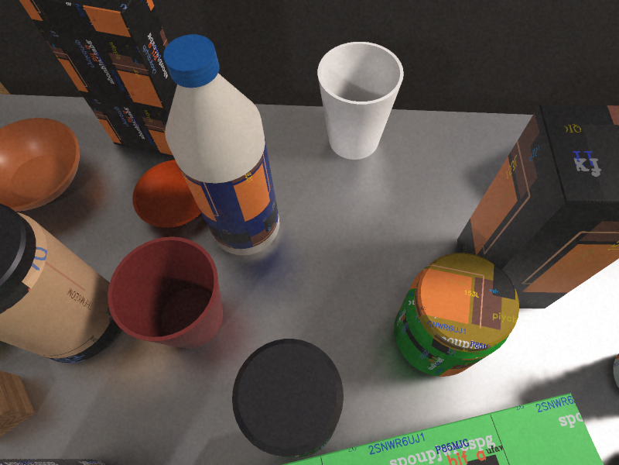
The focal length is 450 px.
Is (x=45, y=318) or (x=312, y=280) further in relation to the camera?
(x=312, y=280)

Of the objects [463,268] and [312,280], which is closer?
[463,268]

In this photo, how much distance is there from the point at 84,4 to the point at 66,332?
0.24 metres

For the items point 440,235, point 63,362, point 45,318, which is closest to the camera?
point 45,318

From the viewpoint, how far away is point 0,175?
47.4cm

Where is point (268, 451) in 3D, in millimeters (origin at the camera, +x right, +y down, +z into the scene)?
(-23, 122, 250)

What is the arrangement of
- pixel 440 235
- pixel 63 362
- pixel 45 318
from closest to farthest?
pixel 45 318 → pixel 63 362 → pixel 440 235

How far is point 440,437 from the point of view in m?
0.31

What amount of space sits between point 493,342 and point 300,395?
13.2 centimetres

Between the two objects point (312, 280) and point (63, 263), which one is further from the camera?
point (312, 280)

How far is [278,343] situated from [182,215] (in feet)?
0.74

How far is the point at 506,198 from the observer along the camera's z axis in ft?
1.04

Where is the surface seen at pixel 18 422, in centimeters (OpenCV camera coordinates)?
(-23.9, 15.6, 36.7)

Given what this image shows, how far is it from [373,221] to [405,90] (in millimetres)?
378

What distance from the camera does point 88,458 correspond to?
358 mm

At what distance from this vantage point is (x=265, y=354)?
271 mm

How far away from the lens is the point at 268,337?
39.9 cm

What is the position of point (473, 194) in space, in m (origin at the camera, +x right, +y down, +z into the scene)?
(0.169, -0.039, 0.460)

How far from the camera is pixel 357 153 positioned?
0.47 meters

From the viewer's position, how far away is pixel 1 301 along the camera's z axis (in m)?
0.28

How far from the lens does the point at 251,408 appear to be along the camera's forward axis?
0.26m

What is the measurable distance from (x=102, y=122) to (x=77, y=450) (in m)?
0.31

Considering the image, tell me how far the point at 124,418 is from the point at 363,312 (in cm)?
22.1
